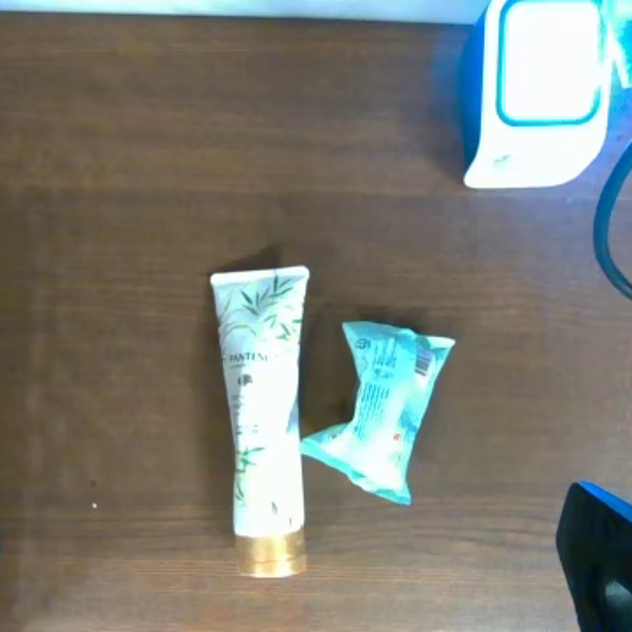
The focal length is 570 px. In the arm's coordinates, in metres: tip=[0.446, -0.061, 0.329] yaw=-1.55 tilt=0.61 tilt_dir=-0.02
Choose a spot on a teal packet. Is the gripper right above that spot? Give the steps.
Teal packet: pixel (364, 446)
Going straight down, the gripper lands at: (271, 431)
Gap right in the image ≈ 0.062 m
Gap up in the image ≈ -0.009 m
Image right, in the arm's axes = (cos(yaw), sin(yaw)) = (cos(-1.55), sin(-1.55)) = (0.021, -1.000)
Image up, in the arm's axes = (-sin(yaw), cos(yaw)) = (1.000, 0.021)
Move = gap right × image right + gap up × image up = 0.062 × (0.021, -1.000) + (-0.009) × (1.000, 0.021) = (-0.008, -0.062) m
Target = tip + move = (0.446, -0.061) + (-0.008, -0.062) = (0.438, -0.123) m
Distance to move = √((-0.008)² + (-0.062)²) = 0.063 m
Lined up (within 0.02 m)? 0.063 ≥ 0.02, so no
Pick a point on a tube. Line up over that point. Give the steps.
Tube: pixel (258, 297)
Going straight down, the gripper lands at: (271, 431)
Gap right in the image ≈ -0.010 m
Gap up in the image ≈ 0.094 m
Image right, in the arm's axes = (cos(yaw), sin(yaw)) = (cos(-1.55), sin(-1.55)) = (0.021, -1.000)
Image up, in the arm's axes = (-sin(yaw), cos(yaw)) = (1.000, 0.021)
Move = gap right × image right + gap up × image up = -0.010 × (0.021, -1.000) + 0.094 × (1.000, 0.021) = (0.094, 0.012) m
Target = tip + move = (0.446, -0.061) + (0.094, 0.012) = (0.540, -0.049) m
Distance to move = √(0.094² + 0.012²) = 0.095 m
Lined up already (within 0.02 m)? 0.095 ≥ 0.02, so no
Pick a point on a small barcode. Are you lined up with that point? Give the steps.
Small barcode: pixel (423, 366)
Going straight down, the gripper lands at: (271, 431)
Gap right in the image ≈ 0.106 m
Gap up in the image ≈ 0.045 m
Image right, in the arm's axes = (cos(yaw), sin(yaw)) = (cos(-1.55), sin(-1.55)) = (0.021, -1.000)
Image up, in the arm's axes = (-sin(yaw), cos(yaw)) = (1.000, 0.021)
Move = gap right × image right + gap up × image up = 0.106 × (0.021, -1.000) + 0.045 × (1.000, 0.021) = (0.047, -0.105) m
Target = tip + move = (0.446, -0.061) + (0.047, -0.105) = (0.493, -0.166) m
Distance to move = √(0.047² + (-0.105)²) = 0.115 m
Lined up (within 0.02 m)? 0.115 ≥ 0.02, so no
